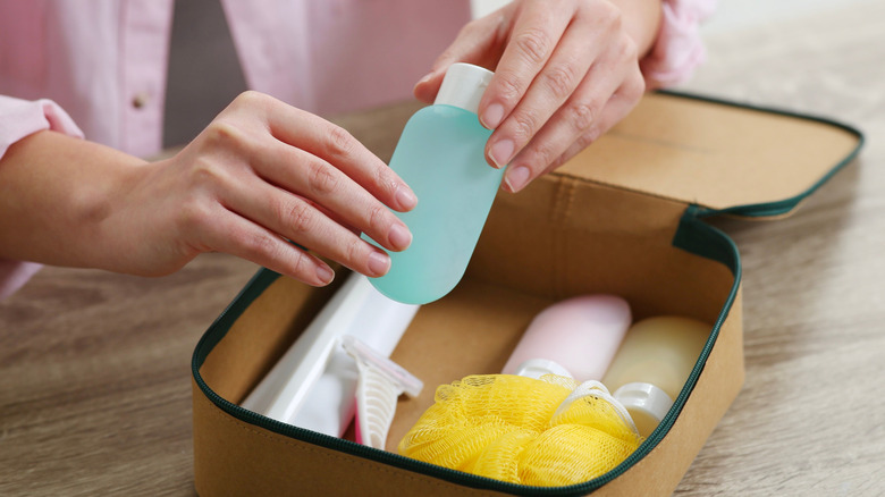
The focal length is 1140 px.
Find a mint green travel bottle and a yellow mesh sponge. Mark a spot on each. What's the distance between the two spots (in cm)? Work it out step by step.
Mint green travel bottle: pixel (441, 188), depth: about 53.6 cm
Yellow mesh sponge: pixel (524, 429), depth: about 53.7 cm
Offset in the image plane: about 12.0 cm
Depth offset = 53.7 - 53.6 = 0.1 cm
Distance = sqrt(offset in the image plane^2 + depth offset^2) = sqrt(12.0^2 + 0.1^2) = 12.0 cm
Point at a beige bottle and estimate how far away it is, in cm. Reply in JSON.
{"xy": [655, 367], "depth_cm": 60.2}
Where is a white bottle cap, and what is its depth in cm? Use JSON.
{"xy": [463, 86], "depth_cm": 54.4}
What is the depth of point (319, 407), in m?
0.589
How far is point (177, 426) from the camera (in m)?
0.613
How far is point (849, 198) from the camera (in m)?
0.775
